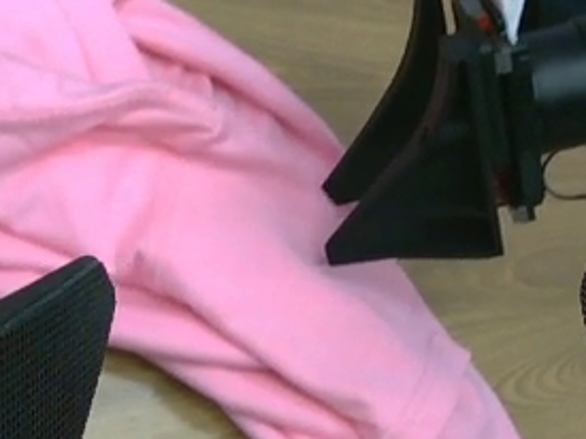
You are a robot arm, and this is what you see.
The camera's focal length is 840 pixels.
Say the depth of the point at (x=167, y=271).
Looking through the camera, the point at (x=167, y=271) is about 36.0 cm away.
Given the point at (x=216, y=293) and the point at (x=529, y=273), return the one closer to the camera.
In this photo, of the point at (x=216, y=293) and the point at (x=529, y=273), the one closer to the camera is the point at (x=216, y=293).
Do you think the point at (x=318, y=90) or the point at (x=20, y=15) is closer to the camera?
Of the point at (x=318, y=90) and the point at (x=20, y=15), the one in front from the camera's view is the point at (x=20, y=15).
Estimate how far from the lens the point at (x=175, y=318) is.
The depth of the point at (x=175, y=318) is 36.3 cm.
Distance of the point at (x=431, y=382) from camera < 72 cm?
Yes.
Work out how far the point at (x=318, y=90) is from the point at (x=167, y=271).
Taking depth into account, the point at (x=318, y=90) and the point at (x=167, y=271) are 18.1 cm apart.
